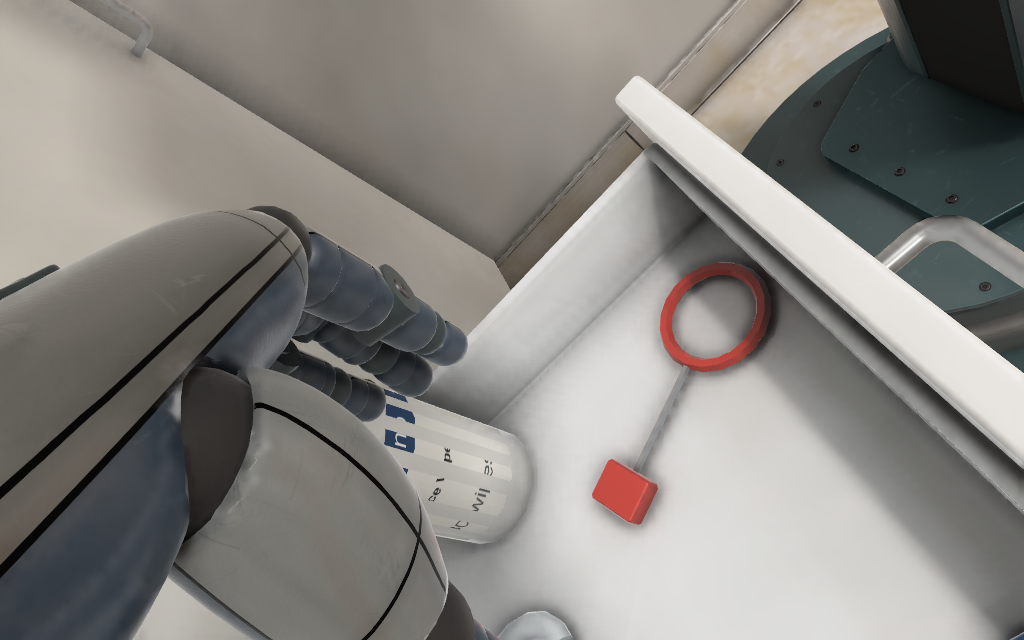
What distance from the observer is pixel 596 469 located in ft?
1.200

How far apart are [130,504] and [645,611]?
0.302m

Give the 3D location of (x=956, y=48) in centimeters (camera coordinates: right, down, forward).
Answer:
(37.2, -22.7, 54.0)

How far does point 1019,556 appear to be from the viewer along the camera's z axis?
231 mm

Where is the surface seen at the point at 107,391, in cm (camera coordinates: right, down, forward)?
(-4.1, 0.7, 6.5)

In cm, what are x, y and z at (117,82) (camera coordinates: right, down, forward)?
(-36.0, -21.7, 58.9)

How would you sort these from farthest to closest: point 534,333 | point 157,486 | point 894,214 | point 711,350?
point 894,214
point 534,333
point 711,350
point 157,486

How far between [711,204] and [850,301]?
0.095 m

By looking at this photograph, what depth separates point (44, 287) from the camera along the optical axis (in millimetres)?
77

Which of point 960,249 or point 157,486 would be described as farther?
point 960,249

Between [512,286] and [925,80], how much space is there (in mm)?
673

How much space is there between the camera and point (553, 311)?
0.387 meters

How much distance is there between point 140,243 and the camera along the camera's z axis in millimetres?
92

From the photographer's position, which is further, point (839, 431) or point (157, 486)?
point (839, 431)

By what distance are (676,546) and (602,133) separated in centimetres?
79.9

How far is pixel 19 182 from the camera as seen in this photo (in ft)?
1.324

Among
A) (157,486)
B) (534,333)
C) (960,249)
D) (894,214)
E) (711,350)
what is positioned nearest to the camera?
(157,486)

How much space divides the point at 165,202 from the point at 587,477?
1.265ft

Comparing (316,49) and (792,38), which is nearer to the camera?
(316,49)

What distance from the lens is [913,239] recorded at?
0.256m

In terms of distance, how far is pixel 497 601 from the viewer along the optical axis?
0.379 metres

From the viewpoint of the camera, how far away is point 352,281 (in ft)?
0.473

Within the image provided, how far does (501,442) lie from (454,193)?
0.655m
